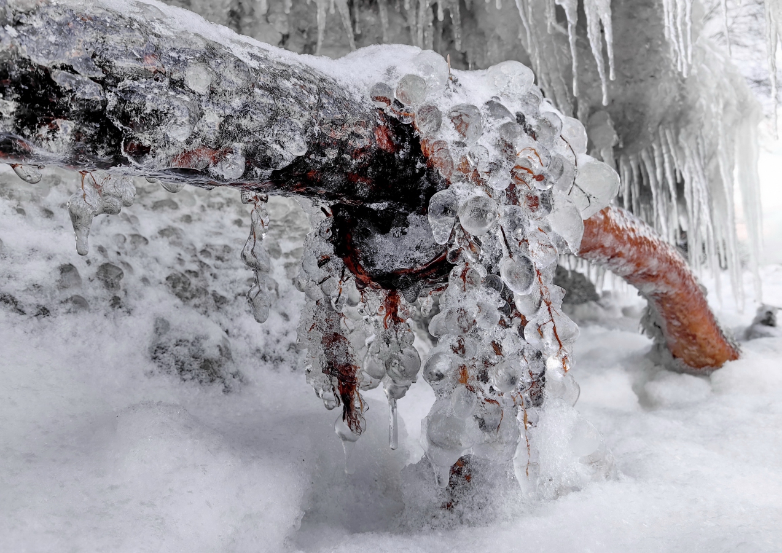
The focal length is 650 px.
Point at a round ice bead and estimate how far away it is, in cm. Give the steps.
Pixel: (441, 215)
Endpoints: (440, 243), (444, 190)
Size in pixels = √((444 - 440)² + (243 - 190)²) = 53 px
Real size ≈ 2.6 cm
Distance = focal length × real size / size in pixels = 650 × 2.6 / 53 = 31.9 cm
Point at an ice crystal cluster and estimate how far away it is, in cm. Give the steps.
Pixel: (484, 279)
Endpoints: (438, 483), (504, 63)
Size in pixels = √((504 - 438)² + (483 - 63)²) = 425 px
Real size ≈ 22.7 cm
Distance = focal length × real size / size in pixels = 650 × 22.7 / 425 = 34.7 cm
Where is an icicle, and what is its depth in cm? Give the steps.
Pixel: (257, 255)
Endpoints: (254, 193), (260, 321)
Size in pixels = √((260 - 254)² + (321 - 193)²) = 128 px
Real size ≈ 7.9 cm
Distance = focal length × real size / size in pixels = 650 × 7.9 / 128 = 40.1 cm
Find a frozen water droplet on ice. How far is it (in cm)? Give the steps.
Pixel: (593, 186)
Endpoints: (587, 218), (598, 161)
Size in pixels = √((598 - 587)² + (218 - 161)²) = 58 px
Real size ≈ 3.4 cm
Distance = focal length × real size / size in pixels = 650 × 3.4 / 58 = 38.1 cm
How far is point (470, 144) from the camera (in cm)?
33.2
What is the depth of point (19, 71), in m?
0.22
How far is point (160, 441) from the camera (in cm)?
34.5
